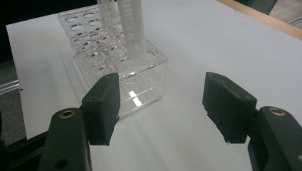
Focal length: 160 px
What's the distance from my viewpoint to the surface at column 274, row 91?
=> 22.9 cm
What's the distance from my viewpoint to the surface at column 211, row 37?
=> 31.4 cm
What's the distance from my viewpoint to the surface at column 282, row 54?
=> 28.6 cm
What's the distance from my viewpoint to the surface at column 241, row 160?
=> 16.6 cm
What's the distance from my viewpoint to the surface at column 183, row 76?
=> 24.3 cm
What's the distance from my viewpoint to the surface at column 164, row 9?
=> 38.6 cm
